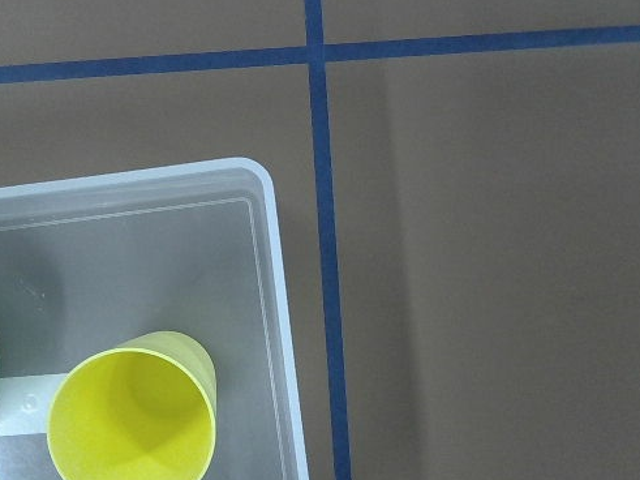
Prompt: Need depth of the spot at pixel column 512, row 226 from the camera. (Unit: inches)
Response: 14.2 in from the camera.

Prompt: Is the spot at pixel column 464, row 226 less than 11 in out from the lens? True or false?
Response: False

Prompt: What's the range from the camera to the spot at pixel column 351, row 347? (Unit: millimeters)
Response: Around 361 mm.

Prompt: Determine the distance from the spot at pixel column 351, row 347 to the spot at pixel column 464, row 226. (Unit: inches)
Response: Best guess: 3.8 in.

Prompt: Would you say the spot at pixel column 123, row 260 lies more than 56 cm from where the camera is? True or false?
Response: False

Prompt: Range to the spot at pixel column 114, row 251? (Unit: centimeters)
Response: It's 34.8 cm away.

